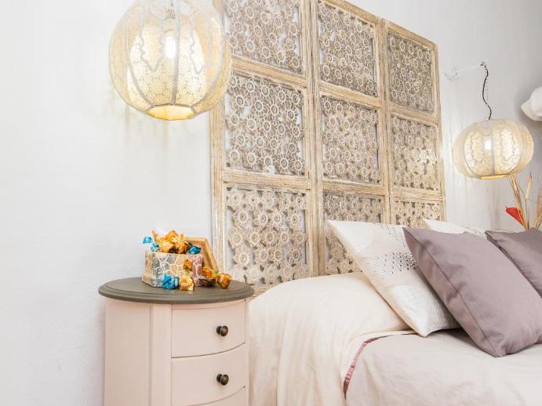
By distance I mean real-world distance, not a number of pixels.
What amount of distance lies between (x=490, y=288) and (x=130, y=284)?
1.07 m

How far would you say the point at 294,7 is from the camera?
214 cm

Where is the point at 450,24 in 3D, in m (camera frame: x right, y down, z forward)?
(1.15, -1.15, 3.17)

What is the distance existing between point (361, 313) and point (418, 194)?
1336mm

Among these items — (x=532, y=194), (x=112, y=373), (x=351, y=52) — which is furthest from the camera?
(x=532, y=194)

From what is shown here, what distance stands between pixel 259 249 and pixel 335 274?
1.25ft

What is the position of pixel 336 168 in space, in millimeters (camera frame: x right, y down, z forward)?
(299, -164, 2255)

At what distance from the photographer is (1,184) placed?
1.27m

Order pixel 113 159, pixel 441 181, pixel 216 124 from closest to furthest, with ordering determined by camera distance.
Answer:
pixel 113 159, pixel 216 124, pixel 441 181

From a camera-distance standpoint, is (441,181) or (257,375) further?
(441,181)

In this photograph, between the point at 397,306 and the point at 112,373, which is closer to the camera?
the point at 112,373

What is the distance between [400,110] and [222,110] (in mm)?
1247

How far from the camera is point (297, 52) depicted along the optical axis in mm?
2132

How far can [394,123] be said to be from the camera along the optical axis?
2637mm

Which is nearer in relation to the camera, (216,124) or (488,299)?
(488,299)

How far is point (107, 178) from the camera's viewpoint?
1500mm

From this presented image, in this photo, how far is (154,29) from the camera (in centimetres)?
135

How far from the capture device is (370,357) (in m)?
1.41

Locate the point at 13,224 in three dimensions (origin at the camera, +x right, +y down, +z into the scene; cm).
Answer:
(-73, 6, 129)

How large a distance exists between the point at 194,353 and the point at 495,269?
0.97 metres

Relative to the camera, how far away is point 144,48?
135 centimetres

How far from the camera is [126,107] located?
156 cm

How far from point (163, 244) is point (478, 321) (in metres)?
0.93
